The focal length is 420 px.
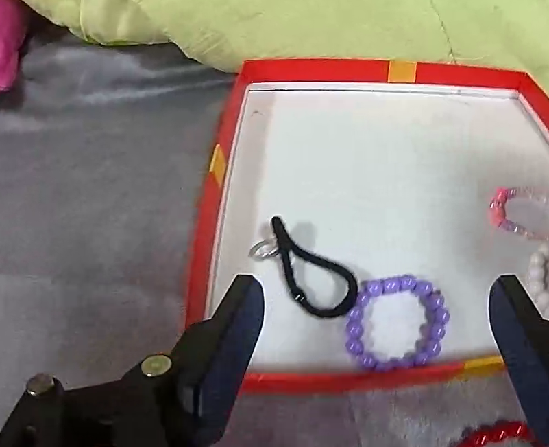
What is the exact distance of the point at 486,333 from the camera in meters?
0.196

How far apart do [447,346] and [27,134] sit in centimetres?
40.6

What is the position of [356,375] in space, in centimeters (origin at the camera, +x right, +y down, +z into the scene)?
(3.2, 6.6, 17.0)

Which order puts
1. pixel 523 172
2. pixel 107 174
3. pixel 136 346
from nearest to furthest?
pixel 136 346
pixel 523 172
pixel 107 174

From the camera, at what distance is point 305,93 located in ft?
1.156

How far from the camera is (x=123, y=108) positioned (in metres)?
0.382

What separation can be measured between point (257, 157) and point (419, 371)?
190 millimetres

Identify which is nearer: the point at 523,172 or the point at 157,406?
the point at 157,406

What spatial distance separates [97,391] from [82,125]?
0.343m

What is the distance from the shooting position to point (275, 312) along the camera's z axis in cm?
22.2

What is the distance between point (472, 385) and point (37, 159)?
0.369 m

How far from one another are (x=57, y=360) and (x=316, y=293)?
15.2 cm

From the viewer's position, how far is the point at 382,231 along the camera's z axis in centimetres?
24.9

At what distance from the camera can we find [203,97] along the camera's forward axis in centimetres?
37.9

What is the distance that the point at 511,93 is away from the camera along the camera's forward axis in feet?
1.104

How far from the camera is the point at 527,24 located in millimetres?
300

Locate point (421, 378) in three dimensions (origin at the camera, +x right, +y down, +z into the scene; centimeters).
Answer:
(6.4, 7.3, 17.6)

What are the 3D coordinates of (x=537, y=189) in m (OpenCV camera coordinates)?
(0.187, -0.021, 0.259)

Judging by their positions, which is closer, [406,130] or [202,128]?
[406,130]

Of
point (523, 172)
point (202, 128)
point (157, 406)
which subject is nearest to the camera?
point (157, 406)

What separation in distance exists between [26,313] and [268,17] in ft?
0.923

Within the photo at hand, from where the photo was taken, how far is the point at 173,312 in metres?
0.227

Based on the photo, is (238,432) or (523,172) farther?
(523,172)
